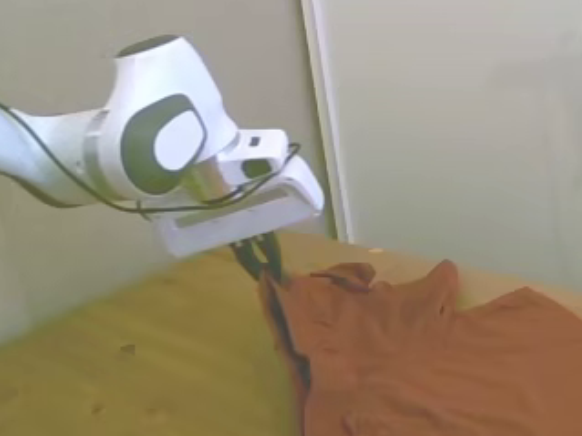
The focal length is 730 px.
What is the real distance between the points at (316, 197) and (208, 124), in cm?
14.8
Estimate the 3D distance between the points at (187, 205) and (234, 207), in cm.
5.4
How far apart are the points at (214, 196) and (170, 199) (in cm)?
7.1
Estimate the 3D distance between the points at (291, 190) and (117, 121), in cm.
21.5
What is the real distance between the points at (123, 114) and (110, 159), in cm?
4.5
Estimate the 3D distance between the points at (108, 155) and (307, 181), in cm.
22.7
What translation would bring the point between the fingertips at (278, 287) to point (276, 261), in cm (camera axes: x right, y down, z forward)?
0.1, -3.6, -2.7
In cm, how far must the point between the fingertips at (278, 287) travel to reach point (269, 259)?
5.3
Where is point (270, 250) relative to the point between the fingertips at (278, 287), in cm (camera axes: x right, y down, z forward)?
-0.4, -5.2, -4.1
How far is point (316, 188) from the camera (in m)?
0.83
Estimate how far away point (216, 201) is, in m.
0.81
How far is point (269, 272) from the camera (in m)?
0.88
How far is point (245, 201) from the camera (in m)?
0.83
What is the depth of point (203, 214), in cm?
83.8
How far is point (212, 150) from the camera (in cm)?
77.3
